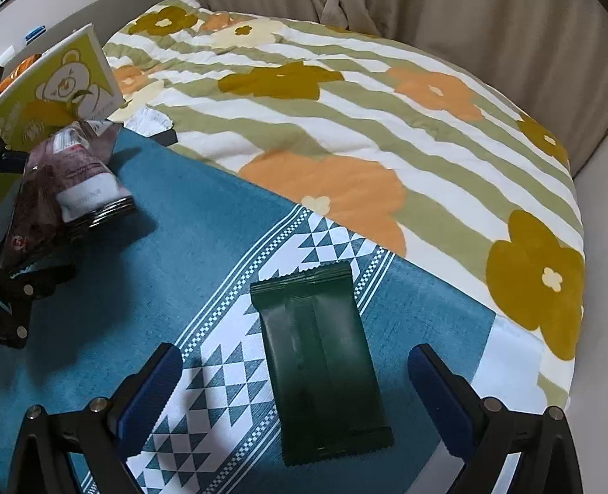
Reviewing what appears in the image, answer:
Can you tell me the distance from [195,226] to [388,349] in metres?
0.142

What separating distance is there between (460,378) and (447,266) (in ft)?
1.062

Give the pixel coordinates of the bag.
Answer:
(70, 190)

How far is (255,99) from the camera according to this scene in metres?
0.555

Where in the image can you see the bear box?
[60, 86]

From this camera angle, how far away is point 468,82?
0.649 meters

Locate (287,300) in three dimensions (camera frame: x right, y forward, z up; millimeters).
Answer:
(-8, 138, -28)

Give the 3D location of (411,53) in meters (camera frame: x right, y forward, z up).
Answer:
(0.385, 0.713, 0.691)

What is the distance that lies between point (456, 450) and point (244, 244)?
0.506 ft

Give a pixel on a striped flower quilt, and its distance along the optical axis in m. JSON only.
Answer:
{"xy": [336, 116], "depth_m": 0.520}

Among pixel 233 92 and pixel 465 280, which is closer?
pixel 465 280

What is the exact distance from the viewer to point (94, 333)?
0.132 meters

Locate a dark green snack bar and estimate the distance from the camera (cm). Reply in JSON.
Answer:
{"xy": [318, 360], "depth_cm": 12.1}

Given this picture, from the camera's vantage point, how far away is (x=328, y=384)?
11.6 cm

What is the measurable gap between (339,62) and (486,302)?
0.727 m

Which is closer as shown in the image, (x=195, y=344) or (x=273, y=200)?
(x=195, y=344)

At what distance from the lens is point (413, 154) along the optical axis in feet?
1.563

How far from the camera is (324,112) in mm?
526

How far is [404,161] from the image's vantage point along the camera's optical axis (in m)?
0.464

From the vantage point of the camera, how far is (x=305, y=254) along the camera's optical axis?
163mm

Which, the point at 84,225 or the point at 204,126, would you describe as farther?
the point at 204,126
